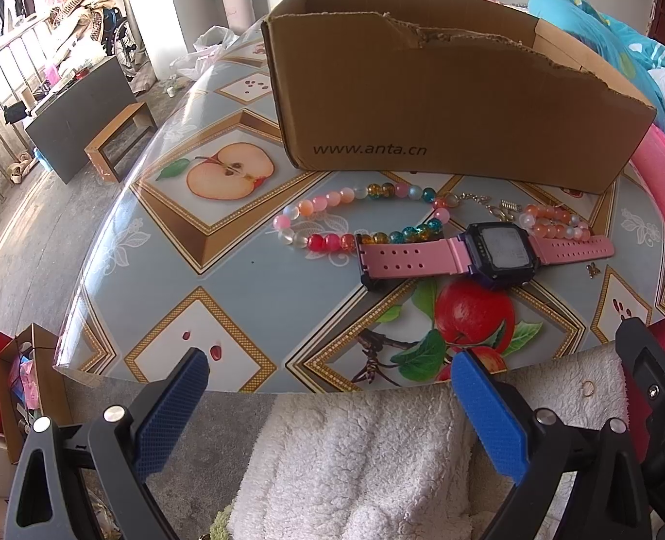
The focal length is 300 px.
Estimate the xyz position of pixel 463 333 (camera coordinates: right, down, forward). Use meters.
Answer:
(0.071, 0.034, 0.148)

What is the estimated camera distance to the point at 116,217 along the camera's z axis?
197 millimetres

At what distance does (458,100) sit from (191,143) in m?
0.221

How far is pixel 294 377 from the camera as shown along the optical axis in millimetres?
141

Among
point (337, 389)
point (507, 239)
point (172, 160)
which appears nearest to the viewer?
point (337, 389)

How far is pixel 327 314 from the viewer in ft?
0.509

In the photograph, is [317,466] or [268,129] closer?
[317,466]

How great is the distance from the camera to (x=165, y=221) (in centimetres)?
19.0

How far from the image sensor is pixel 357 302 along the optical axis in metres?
0.158

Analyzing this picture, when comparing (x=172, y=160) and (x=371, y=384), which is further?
(x=172, y=160)

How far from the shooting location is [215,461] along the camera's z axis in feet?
1.679

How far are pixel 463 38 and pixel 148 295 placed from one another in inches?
9.29

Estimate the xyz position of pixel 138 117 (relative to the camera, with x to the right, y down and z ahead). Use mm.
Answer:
(-812, -646, 941)

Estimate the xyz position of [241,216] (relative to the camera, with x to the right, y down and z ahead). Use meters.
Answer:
(-0.060, -0.035, 0.189)

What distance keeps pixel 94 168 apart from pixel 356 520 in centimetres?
155.1

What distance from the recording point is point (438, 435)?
0.145 metres

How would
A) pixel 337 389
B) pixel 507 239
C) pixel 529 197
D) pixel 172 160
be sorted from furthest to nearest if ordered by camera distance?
pixel 172 160 > pixel 529 197 > pixel 507 239 > pixel 337 389

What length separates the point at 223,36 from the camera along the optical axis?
131.7cm

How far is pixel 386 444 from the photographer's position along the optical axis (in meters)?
0.146

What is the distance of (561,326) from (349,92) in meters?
0.191

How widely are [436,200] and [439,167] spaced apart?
0.032m

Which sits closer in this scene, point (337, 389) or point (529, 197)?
point (337, 389)

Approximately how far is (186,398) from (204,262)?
0.105 meters
